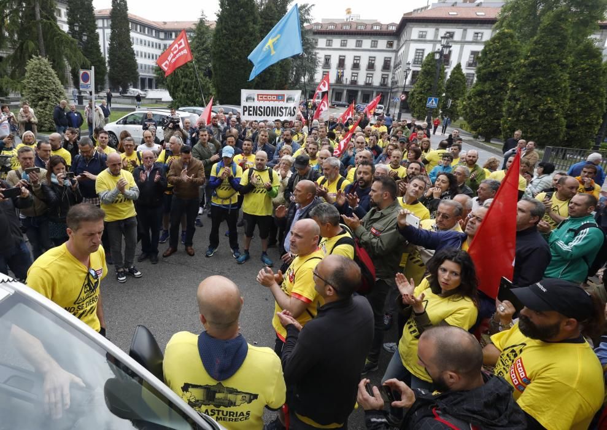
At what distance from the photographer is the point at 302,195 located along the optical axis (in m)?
4.36

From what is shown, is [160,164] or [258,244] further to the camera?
[258,244]

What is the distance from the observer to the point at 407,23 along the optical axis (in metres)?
62.5

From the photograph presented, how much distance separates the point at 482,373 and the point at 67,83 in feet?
93.0

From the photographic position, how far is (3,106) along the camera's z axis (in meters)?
12.7

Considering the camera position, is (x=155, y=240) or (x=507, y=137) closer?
(x=155, y=240)

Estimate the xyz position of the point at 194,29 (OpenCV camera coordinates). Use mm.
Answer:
(-13364, -22711, 44500)

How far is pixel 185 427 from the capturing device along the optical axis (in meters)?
1.57

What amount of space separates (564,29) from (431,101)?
7.10 metres

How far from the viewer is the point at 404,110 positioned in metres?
63.3

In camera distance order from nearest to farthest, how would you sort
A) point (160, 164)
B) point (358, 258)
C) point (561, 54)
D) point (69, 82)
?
1. point (358, 258)
2. point (160, 164)
3. point (561, 54)
4. point (69, 82)

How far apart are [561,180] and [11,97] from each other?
35.4 meters

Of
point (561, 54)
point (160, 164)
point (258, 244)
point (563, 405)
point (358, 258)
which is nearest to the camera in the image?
point (563, 405)

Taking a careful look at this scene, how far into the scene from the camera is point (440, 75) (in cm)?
3653

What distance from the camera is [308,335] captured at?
204cm

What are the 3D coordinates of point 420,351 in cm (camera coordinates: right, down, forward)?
(55, 64, 172)

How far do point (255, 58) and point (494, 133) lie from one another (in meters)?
22.1

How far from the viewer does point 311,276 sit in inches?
105

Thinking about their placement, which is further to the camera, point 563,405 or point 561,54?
point 561,54

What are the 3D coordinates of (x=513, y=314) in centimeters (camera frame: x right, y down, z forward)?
(150, 71, 260)

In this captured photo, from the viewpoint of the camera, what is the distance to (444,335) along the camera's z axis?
1.65 metres

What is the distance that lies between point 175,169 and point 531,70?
20634 millimetres

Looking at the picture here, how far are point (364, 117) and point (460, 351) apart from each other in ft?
54.4
